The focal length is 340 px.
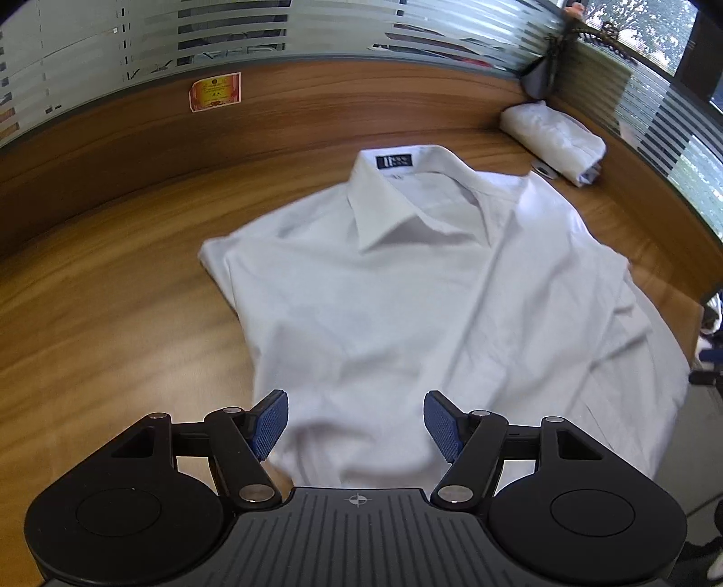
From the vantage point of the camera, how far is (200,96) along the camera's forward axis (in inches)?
11.20

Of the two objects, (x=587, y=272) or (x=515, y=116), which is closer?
(x=587, y=272)

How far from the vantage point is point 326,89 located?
36.6cm

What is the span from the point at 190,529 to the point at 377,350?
185 millimetres

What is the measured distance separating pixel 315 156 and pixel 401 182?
0.380 feet

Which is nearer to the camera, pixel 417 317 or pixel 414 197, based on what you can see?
pixel 417 317

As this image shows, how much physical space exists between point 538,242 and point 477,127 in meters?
0.362

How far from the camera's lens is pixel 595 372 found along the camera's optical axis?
25.8cm

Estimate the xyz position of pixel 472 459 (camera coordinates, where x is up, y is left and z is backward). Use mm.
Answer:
(-34, -24, -66)

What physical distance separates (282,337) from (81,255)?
0.248m

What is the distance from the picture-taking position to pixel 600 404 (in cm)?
24.0

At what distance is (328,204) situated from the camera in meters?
0.325

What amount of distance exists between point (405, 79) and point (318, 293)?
14.56 inches

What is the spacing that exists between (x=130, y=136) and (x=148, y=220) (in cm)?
10.3

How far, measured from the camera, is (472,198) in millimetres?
358

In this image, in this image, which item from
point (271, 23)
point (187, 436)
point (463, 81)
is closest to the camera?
point (187, 436)

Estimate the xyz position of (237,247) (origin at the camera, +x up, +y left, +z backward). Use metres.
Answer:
(0.048, 0.104, -0.263)

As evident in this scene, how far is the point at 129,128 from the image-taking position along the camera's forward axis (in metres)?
0.258

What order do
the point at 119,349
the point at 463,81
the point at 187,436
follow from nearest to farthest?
the point at 187,436 < the point at 119,349 < the point at 463,81

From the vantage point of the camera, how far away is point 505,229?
0.322m

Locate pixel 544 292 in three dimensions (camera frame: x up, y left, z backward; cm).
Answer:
(1.2, -17.1, -28.6)

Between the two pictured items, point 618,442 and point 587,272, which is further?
point 587,272

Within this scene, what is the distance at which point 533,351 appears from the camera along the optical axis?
0.805 ft
